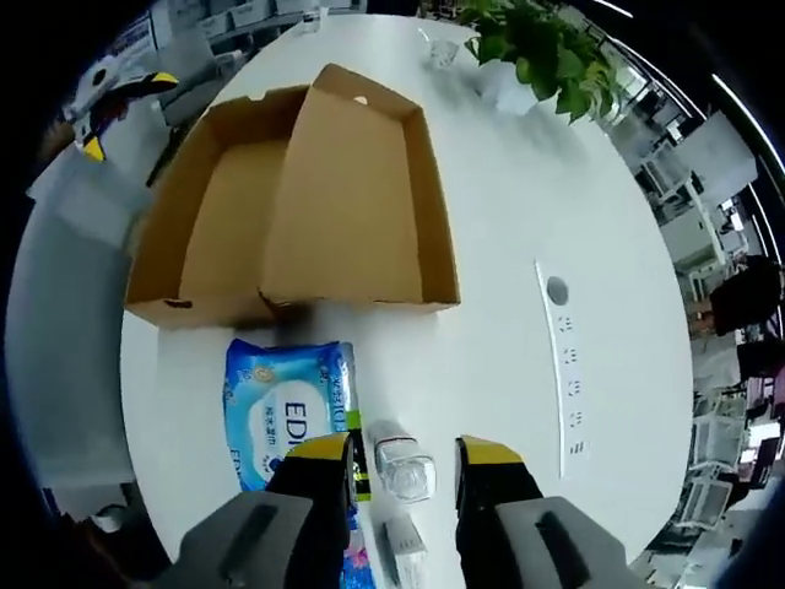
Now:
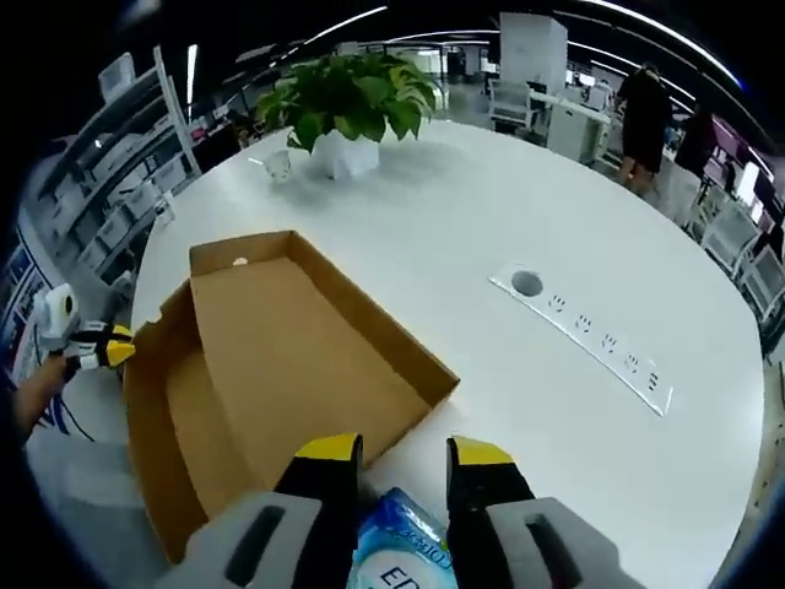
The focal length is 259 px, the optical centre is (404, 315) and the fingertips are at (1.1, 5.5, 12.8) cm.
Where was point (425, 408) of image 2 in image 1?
[418, 298]
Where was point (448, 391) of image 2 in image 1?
[445, 303]
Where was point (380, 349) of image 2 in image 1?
[421, 242]
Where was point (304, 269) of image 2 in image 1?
[408, 143]
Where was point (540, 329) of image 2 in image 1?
[538, 330]
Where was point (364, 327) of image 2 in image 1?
[422, 219]
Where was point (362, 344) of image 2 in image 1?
[411, 229]
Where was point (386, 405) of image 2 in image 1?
[393, 278]
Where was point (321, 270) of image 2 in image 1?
[422, 155]
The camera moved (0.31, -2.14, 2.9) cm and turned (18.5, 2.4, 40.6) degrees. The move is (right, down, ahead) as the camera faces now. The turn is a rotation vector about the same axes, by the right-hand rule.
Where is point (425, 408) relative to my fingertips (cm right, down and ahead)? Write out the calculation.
Match in image 1: (418, 298)
Lens distortion: too large to triangulate
Estimated depth ≈ 21.3 cm
Right of the camera ≈ 1.8 cm
Down from the camera ≈ 8.0 cm
Offset = (right, down, depth) - fingertips = (1.8, 8.0, 21.3) - (1.1, 5.5, 12.8) = (0.7, 2.5, 8.5) cm
Between the fingers? no
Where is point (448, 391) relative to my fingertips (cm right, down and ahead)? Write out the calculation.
Match in image 1: (445, 303)
Lens distortion: too large to triangulate
Estimated depth ≈ 20.0 cm
Right of the camera ≈ 3.6 cm
Down from the camera ≈ 6.2 cm
Offset = (right, down, depth) - fingertips = (3.6, 6.2, 20.0) - (1.1, 5.5, 12.8) = (2.5, 0.7, 7.2) cm
Between the fingers? no
